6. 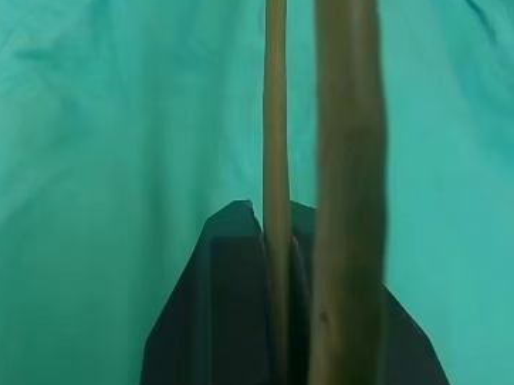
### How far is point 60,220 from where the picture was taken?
0.129 m or so.

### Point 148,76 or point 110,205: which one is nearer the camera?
Point 110,205 is closer to the camera.

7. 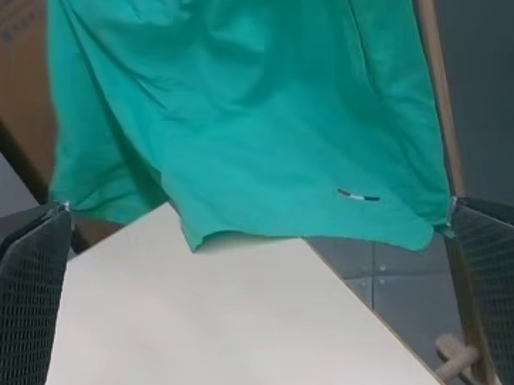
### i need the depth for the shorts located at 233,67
I'd estimate 0.514 m.

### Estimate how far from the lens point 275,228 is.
The depth is 0.441 m.

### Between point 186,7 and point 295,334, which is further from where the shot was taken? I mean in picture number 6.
That would be point 186,7.

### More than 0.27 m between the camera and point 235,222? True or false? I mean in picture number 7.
true

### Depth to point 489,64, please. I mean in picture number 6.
The depth is 0.179 m.

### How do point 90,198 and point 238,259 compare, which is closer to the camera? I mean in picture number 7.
That's point 238,259.

